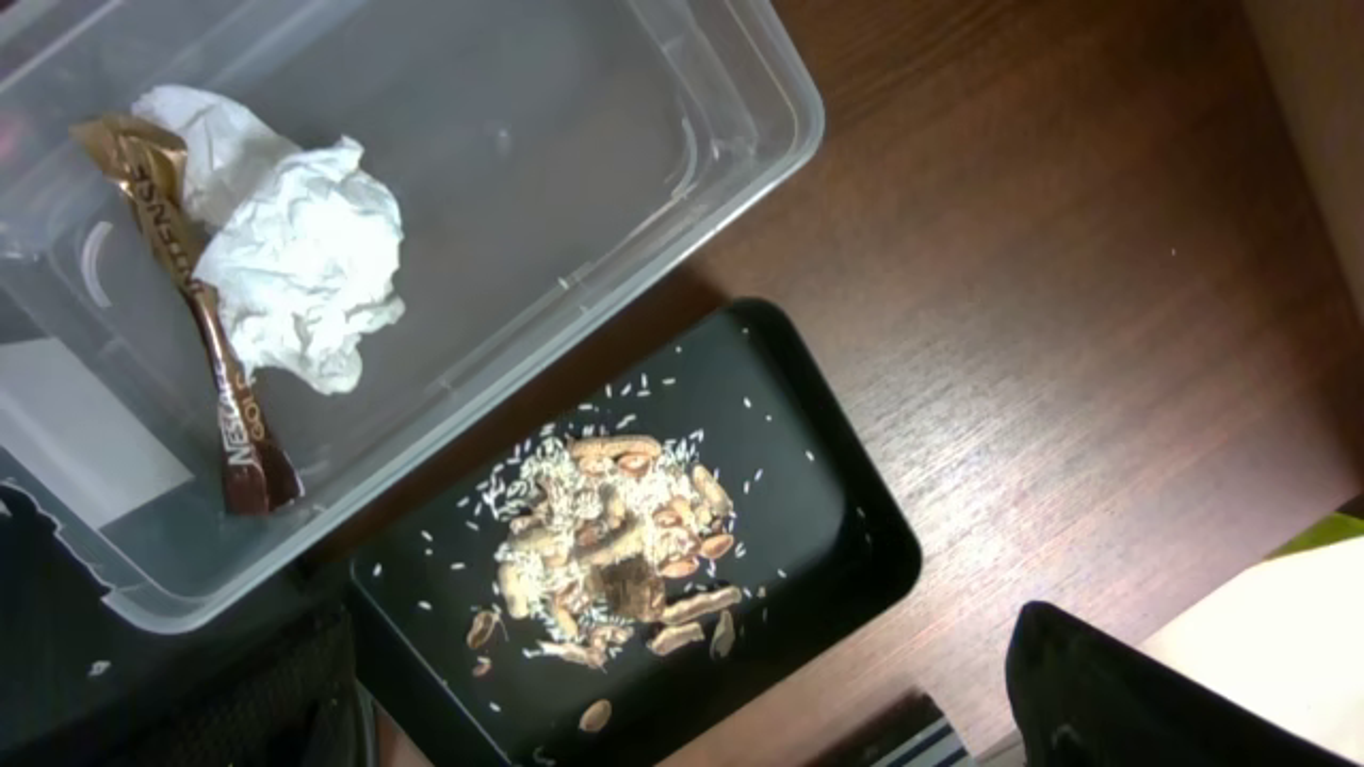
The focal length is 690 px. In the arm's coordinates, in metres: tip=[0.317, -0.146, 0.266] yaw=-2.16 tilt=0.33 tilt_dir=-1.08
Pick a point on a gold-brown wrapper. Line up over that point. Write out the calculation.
Gold-brown wrapper: at (135, 150)
Where the gripper would land: (596, 373)
Offset right in the image: about -0.182 m
Offset up in the image: about 0.098 m
Image right, in the arm's axes = (cos(yaw), sin(yaw)) = (cos(-2.16), sin(-2.16)) = (-0.556, -0.831)
Image up, in the arm's axes = (-sin(yaw), cos(yaw)) = (0.831, -0.556)
Move = offset right * image right + offset up * image up = -0.182 * (-0.556, -0.831) + 0.098 * (0.831, -0.556) = (0.183, 0.097) m
New position = tip + move = (0.317, -0.146) + (0.183, 0.097) = (0.500, -0.049) m
Length of the move = sqrt(0.183^2 + 0.097^2) = 0.207 m
Lined up already (within 0.02 m)? 0.207 >= 0.02, so no
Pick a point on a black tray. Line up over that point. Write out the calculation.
Black tray: at (821, 529)
Where the gripper would land: (596, 373)
Offset right in the image: about 0.128 m
Offset up in the image: about -0.092 m
Image right, in the arm's axes = (cos(yaw), sin(yaw)) = (cos(-2.16), sin(-2.16)) = (-0.556, -0.831)
Image up, in the arm's axes = (-sin(yaw), cos(yaw)) = (0.831, -0.556)
Move = offset right * image right + offset up * image up = 0.128 * (-0.556, -0.831) + (-0.092) * (0.831, -0.556) = (-0.148, -0.055) m
New position = tip + move = (0.317, -0.146) + (-0.148, -0.055) = (0.169, -0.201) m
Length of the move = sqrt((-0.148)^2 + (-0.055)^2) = 0.158 m
Lined up already (within 0.02 m)? 0.158 >= 0.02, so no
